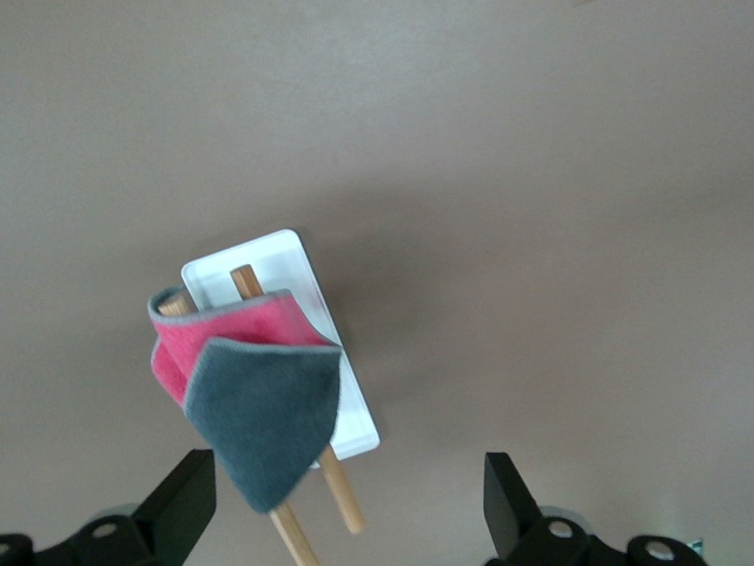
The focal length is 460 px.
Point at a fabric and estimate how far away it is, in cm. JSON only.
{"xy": [252, 374], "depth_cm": 29.2}
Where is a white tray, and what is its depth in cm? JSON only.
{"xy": [278, 260], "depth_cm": 39.8}
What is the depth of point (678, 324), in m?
0.468
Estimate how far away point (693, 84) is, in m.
0.391
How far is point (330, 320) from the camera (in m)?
0.423
